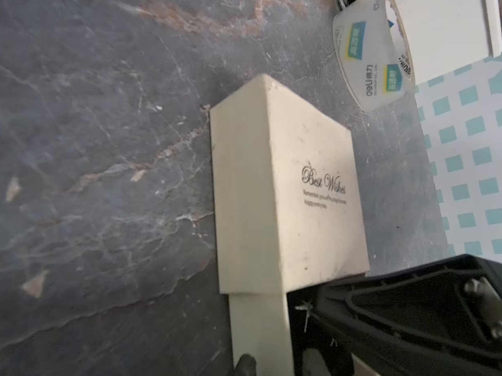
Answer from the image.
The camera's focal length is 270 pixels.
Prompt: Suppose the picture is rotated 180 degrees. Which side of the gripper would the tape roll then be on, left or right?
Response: left

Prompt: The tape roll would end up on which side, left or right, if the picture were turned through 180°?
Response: left

